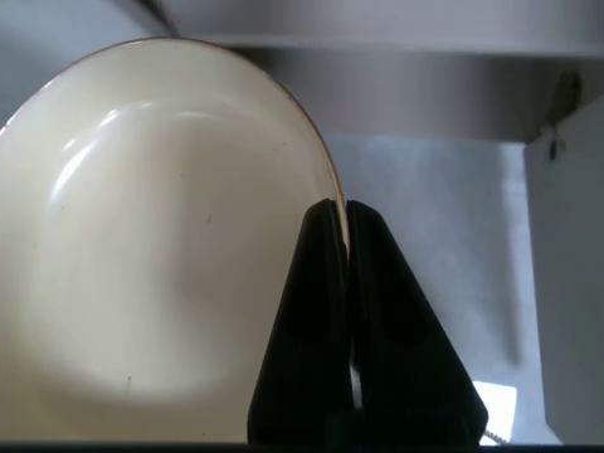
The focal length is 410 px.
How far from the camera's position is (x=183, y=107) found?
0.511ft

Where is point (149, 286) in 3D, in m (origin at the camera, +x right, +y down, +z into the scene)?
(-0.058, 0.023, 0.157)

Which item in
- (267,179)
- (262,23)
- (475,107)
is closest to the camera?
(267,179)

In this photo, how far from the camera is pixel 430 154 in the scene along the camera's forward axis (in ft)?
2.02

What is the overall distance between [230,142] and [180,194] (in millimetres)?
28

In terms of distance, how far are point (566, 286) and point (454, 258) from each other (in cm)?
24.9

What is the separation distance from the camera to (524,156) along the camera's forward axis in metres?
0.59

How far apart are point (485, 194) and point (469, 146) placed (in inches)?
3.19

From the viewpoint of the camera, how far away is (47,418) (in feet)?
0.47

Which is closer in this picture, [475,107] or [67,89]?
[67,89]

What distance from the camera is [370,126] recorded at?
24.74 inches

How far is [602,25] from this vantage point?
0.32 m

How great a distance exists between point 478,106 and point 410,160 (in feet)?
0.40

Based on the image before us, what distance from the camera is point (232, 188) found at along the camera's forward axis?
0.498 ft

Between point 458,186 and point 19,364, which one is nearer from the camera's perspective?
point 19,364

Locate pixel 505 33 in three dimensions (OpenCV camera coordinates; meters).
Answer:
(0.169, -0.161, 0.335)

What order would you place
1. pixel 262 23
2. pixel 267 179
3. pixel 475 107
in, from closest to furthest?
1. pixel 267 179
2. pixel 262 23
3. pixel 475 107

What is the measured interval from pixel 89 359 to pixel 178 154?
0.274ft

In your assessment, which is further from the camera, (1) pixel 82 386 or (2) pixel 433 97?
(2) pixel 433 97

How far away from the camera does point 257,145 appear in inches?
5.84

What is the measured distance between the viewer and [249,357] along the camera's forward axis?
145 millimetres

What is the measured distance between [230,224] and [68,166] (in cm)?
7.2

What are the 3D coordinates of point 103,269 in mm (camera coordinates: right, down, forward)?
(-76, 17, 160)
